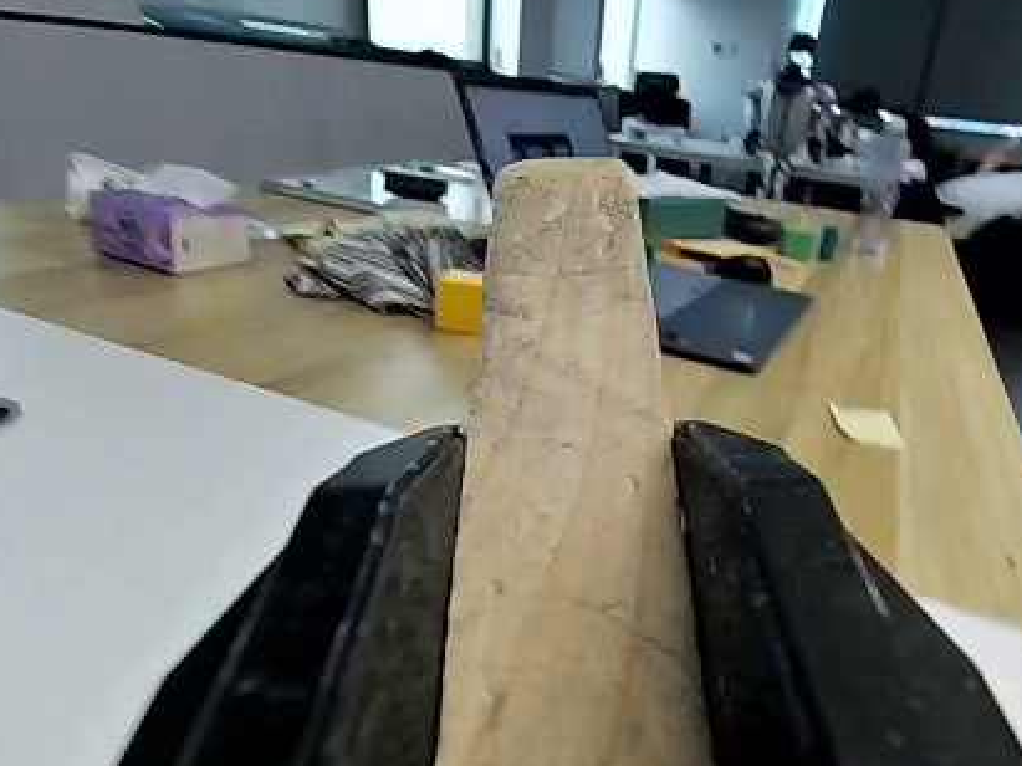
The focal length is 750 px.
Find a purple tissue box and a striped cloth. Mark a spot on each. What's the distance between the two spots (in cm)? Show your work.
Purple tissue box: pixel (170, 235), depth ≈ 74.0 cm
Striped cloth: pixel (384, 267), depth ≈ 79.4 cm
Offset across the image ≈ 19.8 cm
Depth offset = 79.4 - 74.0 = 5.4 cm
Straight-line distance = √(offset across the image² + depth offset²) = √(19.8² + 5.4²) = 20.5 cm
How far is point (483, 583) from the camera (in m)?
0.09
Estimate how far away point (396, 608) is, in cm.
6.5
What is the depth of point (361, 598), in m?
0.06
